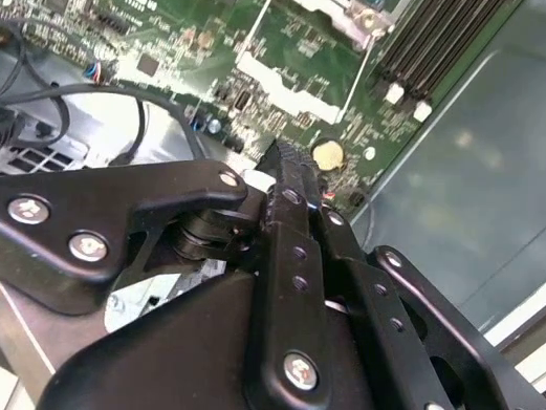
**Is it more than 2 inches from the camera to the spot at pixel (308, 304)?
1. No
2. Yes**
2

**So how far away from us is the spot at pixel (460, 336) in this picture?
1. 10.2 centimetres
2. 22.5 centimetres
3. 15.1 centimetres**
1

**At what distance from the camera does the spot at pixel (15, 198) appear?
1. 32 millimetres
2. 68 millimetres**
2

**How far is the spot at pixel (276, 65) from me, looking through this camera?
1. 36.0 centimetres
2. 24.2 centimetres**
2

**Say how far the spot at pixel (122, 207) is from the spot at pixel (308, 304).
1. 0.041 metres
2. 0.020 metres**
1

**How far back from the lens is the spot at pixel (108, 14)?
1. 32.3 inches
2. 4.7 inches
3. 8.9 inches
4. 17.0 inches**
3

